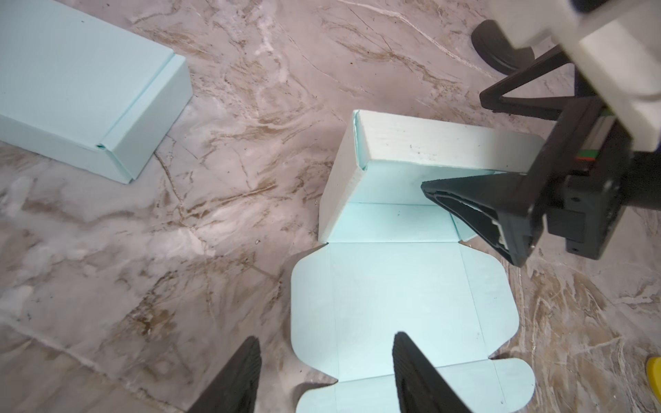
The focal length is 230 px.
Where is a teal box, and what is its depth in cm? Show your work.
Position in the image: (97, 91)
Opposite edges: (55, 159), (105, 22)
Apparent size = √((105 - 55)² + (159 - 22)²) = 146 px
Physical size ≈ 11.1 cm
Depth = focal length × physical size / apparent size = 230 × 11.1 / 146 = 17.5 cm
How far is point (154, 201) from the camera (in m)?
0.192
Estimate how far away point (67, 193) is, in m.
0.180
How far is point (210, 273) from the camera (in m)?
0.182
